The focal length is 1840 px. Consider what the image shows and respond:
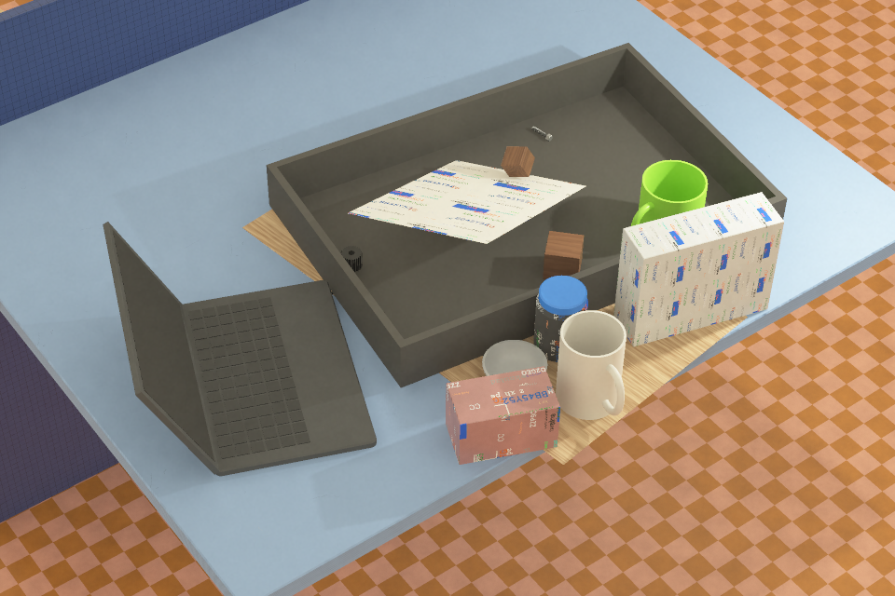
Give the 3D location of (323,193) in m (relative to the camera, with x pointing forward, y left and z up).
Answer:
(2.626, 0.178, 0.150)

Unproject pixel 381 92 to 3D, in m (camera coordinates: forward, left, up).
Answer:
(2.796, 0.100, 0.313)

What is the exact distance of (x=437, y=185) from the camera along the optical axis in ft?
8.41

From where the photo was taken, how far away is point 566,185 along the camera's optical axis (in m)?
2.58

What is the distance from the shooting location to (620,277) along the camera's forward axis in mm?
2400

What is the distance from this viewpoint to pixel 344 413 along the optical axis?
7.596 feet

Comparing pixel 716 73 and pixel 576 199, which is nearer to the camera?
pixel 576 199

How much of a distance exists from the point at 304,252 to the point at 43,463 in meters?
0.93

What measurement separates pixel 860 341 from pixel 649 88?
1078 mm

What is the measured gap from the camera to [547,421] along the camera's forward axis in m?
2.26

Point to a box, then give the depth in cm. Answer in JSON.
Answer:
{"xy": [697, 268], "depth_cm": 236.0}

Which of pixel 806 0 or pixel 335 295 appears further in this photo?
pixel 806 0

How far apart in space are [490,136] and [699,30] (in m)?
1.73

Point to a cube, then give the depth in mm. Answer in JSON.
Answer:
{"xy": [562, 254], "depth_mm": 2472}

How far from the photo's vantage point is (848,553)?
323.0 centimetres

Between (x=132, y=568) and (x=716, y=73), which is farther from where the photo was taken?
(x=132, y=568)

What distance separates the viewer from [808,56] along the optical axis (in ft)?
13.94

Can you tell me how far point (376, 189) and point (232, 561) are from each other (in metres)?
0.68

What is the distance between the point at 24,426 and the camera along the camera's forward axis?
10.328 feet
